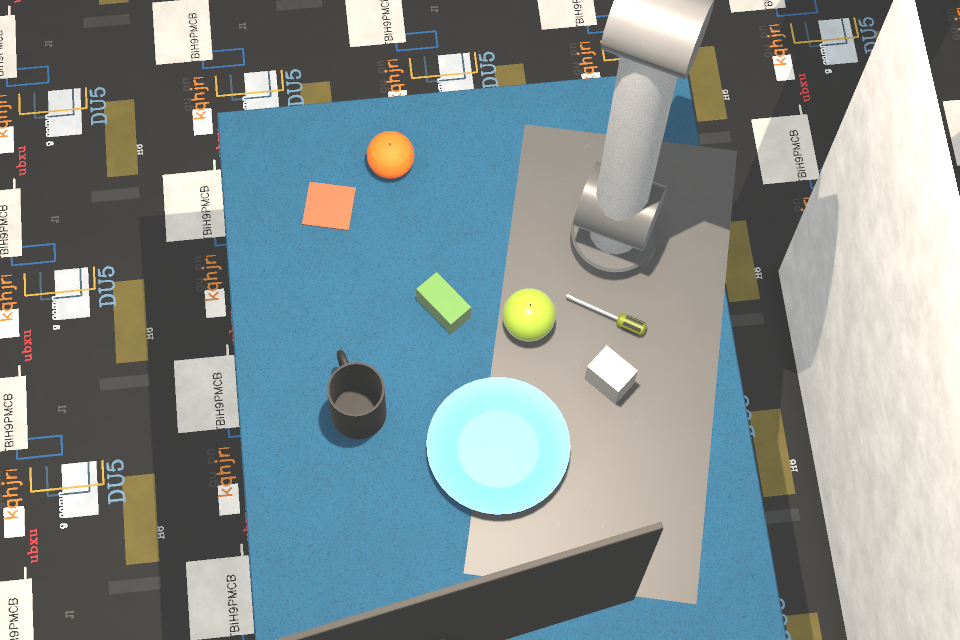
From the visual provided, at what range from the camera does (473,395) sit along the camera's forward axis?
2.673 meters

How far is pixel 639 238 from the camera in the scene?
2.631 metres

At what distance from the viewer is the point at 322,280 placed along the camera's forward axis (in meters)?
2.749

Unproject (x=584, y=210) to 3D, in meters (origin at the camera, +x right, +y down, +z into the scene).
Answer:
(0.145, -0.152, 2.635)

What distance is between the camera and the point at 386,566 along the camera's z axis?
2596 mm

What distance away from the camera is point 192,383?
3624 millimetres

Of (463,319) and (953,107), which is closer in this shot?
(463,319)

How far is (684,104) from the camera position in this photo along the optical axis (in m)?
2.866

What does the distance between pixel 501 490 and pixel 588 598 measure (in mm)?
330

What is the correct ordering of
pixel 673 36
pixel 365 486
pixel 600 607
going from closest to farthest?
pixel 673 36 < pixel 600 607 < pixel 365 486

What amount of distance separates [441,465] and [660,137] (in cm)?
56.0

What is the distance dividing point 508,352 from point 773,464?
1.039 metres

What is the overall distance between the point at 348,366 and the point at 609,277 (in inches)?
16.37

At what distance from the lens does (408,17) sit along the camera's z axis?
392.7 centimetres

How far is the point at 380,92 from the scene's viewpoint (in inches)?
152.02

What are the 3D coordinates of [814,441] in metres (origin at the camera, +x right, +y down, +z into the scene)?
(0.629, 0.228, 3.571)

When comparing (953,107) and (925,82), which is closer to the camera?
(925,82)
